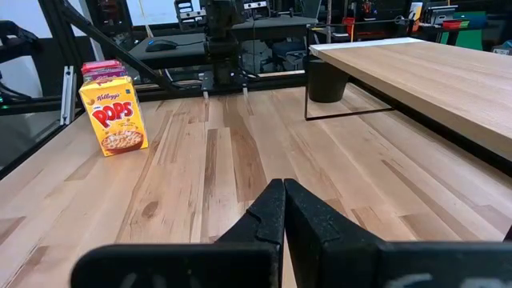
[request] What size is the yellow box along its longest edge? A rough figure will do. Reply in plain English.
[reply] Roughly 12 cm.
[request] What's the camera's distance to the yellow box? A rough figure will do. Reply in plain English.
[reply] Estimated at 41 cm.
